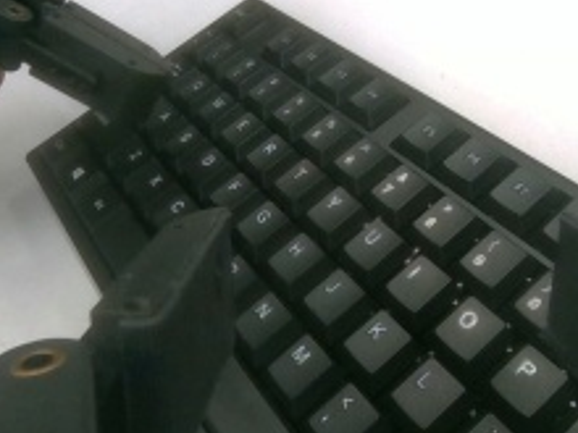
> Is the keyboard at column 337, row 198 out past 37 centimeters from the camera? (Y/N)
N
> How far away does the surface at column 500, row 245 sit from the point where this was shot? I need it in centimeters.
Roughly 15.0 centimeters.
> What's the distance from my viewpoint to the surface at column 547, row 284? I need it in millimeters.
139 millimeters, roughly.
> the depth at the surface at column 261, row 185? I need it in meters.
That's 0.199 meters.
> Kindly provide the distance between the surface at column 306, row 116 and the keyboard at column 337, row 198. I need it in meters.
~0.042 meters
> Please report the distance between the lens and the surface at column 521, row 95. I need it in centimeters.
Somewhere near 21.0 centimeters.
